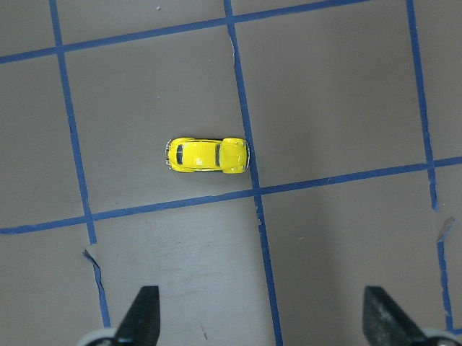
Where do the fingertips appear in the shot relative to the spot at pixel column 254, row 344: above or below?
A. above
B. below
A.
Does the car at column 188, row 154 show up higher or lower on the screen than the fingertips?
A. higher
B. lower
A.
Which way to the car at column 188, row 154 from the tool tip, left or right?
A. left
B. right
A.
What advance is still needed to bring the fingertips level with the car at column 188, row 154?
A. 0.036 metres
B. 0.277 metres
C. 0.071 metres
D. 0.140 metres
B.
